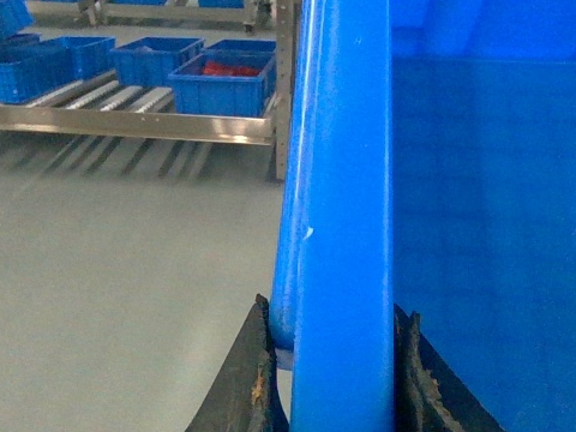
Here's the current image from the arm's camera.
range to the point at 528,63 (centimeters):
28.3
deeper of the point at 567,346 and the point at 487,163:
point at 487,163
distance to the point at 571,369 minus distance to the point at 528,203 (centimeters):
-3.7
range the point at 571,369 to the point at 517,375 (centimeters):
2.6
